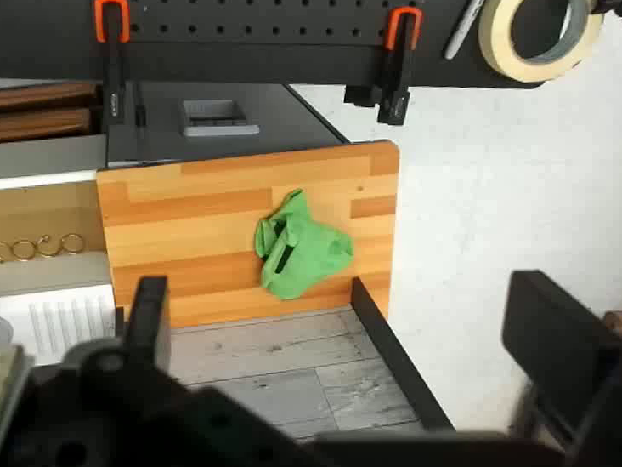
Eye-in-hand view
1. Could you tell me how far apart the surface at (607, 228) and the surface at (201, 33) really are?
About 1.389 m.
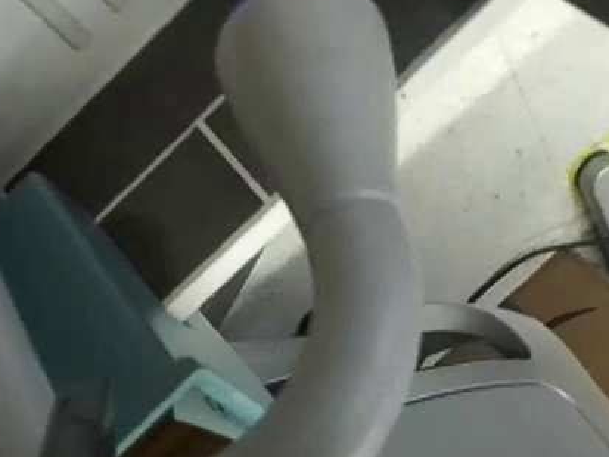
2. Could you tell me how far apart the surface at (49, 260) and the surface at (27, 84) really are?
About 0.082 m.
